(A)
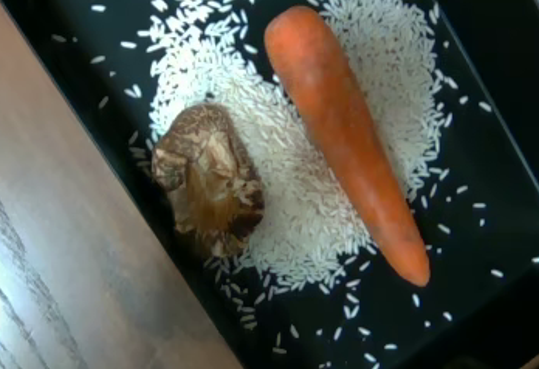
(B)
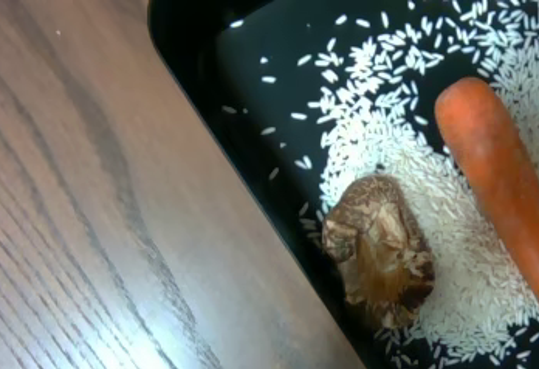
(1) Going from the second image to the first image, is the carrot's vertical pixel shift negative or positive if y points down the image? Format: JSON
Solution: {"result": "negative"}
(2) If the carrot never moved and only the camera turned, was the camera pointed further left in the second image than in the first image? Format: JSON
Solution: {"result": "yes"}
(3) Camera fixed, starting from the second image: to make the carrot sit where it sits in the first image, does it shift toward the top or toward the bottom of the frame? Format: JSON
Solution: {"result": "toward the top"}
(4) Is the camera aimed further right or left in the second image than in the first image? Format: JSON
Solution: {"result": "left"}
